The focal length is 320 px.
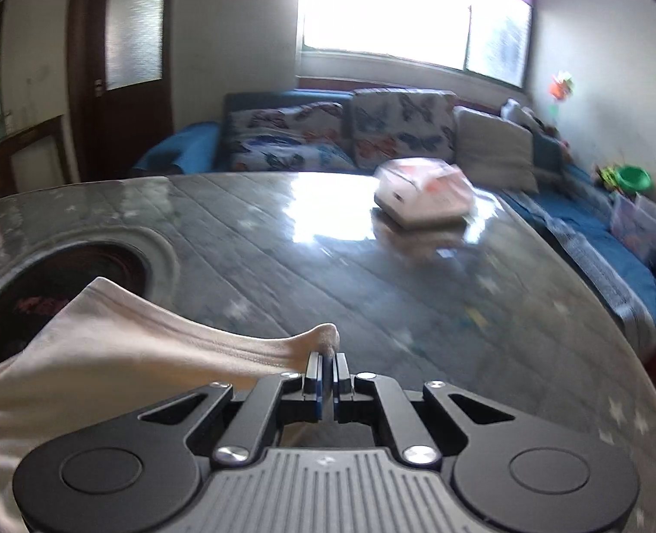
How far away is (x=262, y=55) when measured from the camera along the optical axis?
1578 mm

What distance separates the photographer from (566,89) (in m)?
1.57

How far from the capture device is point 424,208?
370mm

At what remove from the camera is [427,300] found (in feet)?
0.88

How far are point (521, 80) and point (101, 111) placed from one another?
3.61m

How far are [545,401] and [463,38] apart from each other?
9.983ft

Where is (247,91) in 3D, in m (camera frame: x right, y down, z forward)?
(-0.479, -1.052, 1.672)

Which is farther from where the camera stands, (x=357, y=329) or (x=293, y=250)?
(x=293, y=250)

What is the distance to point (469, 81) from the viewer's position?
7.315ft

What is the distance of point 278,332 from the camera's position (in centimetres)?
22.6

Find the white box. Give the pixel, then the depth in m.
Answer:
(425, 192), 0.367 m

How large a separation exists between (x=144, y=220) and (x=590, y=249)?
1641 mm

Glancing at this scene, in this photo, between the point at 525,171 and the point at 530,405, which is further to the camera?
the point at 525,171

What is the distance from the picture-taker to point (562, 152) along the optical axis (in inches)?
71.34

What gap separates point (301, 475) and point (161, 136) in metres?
2.35

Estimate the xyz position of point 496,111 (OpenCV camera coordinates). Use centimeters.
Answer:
(139.3, -129.8, 216.3)

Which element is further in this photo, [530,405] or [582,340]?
[582,340]

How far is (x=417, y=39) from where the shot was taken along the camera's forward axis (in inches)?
83.67
